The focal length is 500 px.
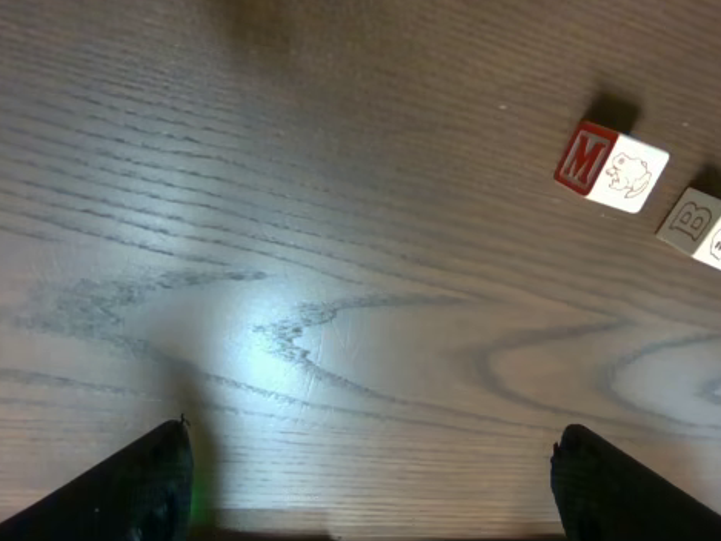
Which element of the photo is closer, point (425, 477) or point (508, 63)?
point (508, 63)

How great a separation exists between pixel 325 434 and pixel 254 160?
16.3cm

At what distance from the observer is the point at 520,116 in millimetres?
224

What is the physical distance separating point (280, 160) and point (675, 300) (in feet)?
0.820

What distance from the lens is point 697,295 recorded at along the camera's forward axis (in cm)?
29.9

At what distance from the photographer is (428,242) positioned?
9.62 inches

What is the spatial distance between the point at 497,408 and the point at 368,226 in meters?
0.153

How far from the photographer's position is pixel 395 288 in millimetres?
253

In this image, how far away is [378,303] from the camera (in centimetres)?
25.5

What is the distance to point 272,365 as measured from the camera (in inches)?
10.22

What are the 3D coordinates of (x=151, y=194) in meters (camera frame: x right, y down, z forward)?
(-0.086, -0.031, 0.208)

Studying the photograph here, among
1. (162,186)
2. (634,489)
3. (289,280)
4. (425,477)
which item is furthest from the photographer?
(425,477)

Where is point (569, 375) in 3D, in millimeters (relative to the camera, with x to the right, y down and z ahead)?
(131, 66, 308)

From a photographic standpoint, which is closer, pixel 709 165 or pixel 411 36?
pixel 411 36

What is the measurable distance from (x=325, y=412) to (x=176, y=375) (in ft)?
0.273

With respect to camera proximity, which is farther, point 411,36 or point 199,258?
point 199,258

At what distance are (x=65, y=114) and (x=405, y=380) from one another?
20.5cm

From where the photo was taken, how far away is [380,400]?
286mm

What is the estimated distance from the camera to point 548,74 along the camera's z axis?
218 millimetres

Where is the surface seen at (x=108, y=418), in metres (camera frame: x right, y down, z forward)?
(-0.128, 0.075, 0.255)

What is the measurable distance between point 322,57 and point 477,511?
0.316m

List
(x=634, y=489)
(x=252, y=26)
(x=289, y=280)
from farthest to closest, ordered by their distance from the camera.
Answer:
1. (x=289, y=280)
2. (x=252, y=26)
3. (x=634, y=489)

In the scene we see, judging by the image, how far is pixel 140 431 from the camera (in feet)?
0.860
